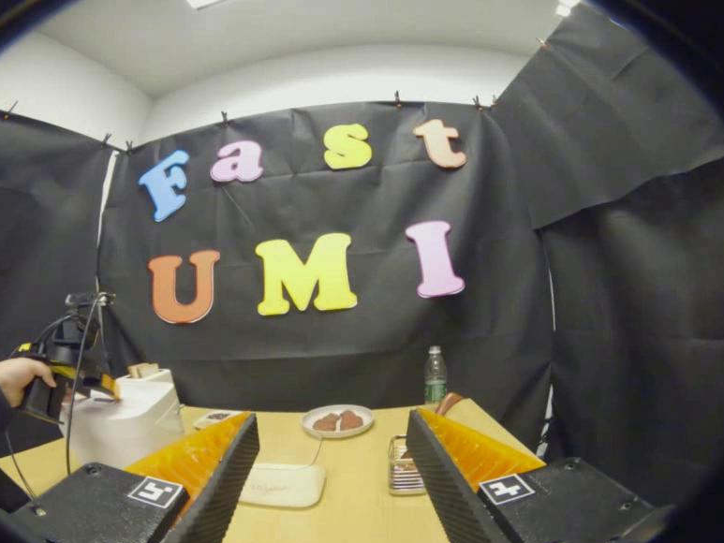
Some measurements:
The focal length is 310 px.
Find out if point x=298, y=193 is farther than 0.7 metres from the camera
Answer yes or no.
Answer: Yes
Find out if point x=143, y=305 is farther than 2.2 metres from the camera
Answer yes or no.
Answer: No
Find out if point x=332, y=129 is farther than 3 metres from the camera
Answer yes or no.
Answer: No
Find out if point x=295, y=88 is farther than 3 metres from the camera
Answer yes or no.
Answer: No
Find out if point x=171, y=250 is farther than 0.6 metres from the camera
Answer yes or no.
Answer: Yes
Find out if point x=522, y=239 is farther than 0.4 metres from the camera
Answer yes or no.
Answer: Yes
